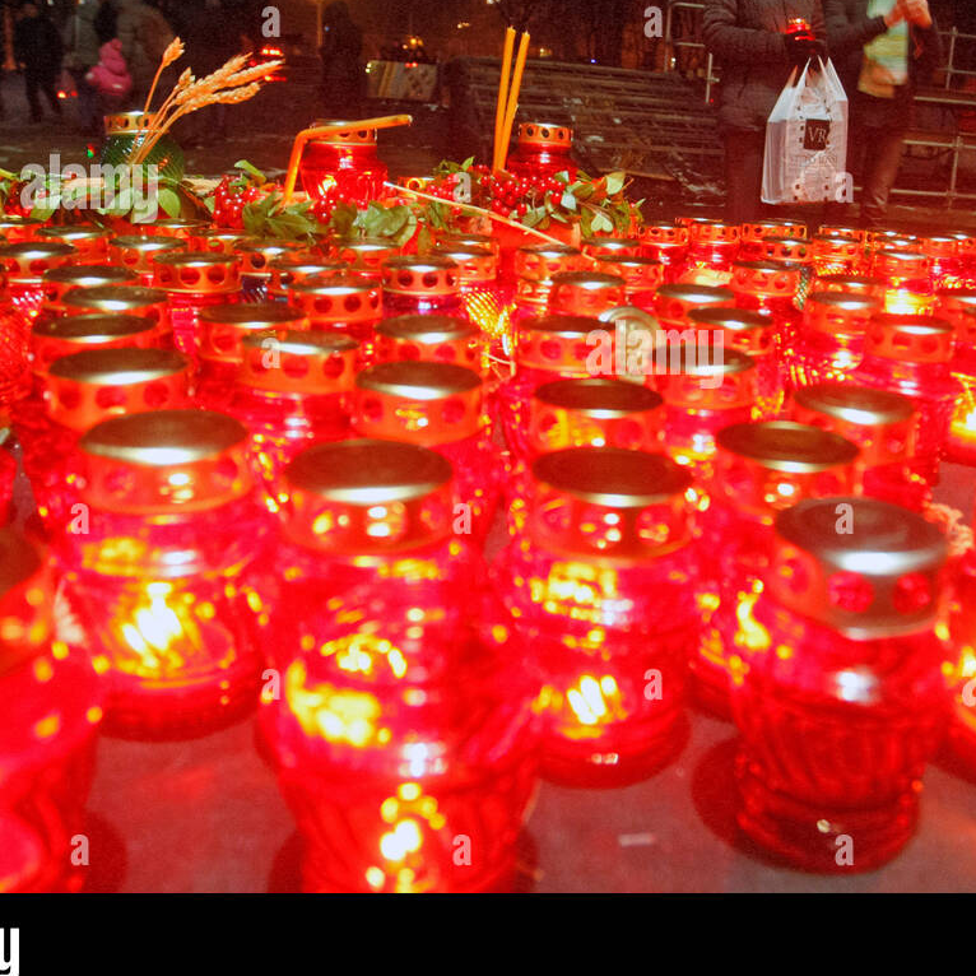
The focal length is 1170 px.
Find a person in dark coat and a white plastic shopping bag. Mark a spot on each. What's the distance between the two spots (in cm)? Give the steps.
Person in dark coat: at (761, 24), depth: about 423.9 cm
White plastic shopping bag: at (805, 136), depth: about 424.1 cm
Difference in the image plane: about 44.0 cm
Depth difference = 424.1 - 423.9 = 0.2 cm
Straight-line distance = sqrt(difference in the image plane^2 + depth difference^2) = sqrt(44.0^2 + 0.2^2) = 44.0 cm
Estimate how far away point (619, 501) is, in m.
1.481
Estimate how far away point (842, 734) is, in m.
1.460
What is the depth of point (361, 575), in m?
1.460
